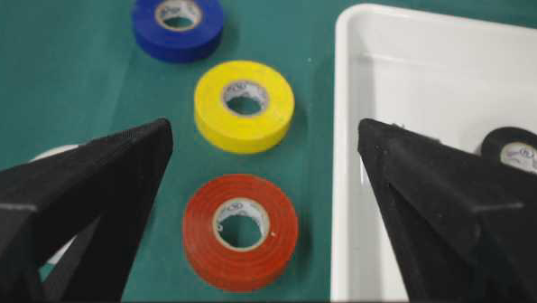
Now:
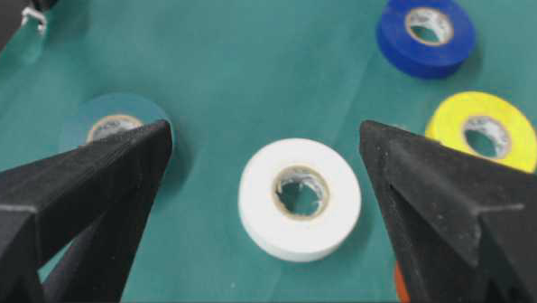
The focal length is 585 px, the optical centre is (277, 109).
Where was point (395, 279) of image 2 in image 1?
[185, 247]
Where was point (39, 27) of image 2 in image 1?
out of view
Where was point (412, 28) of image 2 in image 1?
[165, 20]
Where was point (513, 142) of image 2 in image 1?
[270, 96]
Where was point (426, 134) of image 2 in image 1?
[195, 111]
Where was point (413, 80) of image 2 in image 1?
[175, 66]
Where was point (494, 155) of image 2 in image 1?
[260, 113]
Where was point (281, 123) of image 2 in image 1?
[49, 137]
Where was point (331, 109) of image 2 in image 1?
[99, 112]
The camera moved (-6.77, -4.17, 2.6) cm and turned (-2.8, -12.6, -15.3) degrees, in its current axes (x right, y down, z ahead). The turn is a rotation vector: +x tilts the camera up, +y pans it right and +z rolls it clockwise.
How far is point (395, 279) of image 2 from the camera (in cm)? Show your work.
In image 1: (185, 247)
Lens distortion: small
Without the rotation = (185, 247) rotated by (2.8, 12.6, 15.3) degrees = (285, 204)
Parallax in x = 285 - 395 = -110 px
Pixels from centre = 285 - 277 = 8 px
Depth = (focal length * move right - pixels from centre * move ahead) / parallax = (585 * (-6.77) - 8 * 2.6) / (-110) = (-3960.45 - 20.8) / (-110) = -3981.25 / (-110) = 36.2 cm
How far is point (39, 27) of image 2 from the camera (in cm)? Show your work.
In image 1: out of view, so can't triangulate
Depth by eye ≈ 41.8 cm
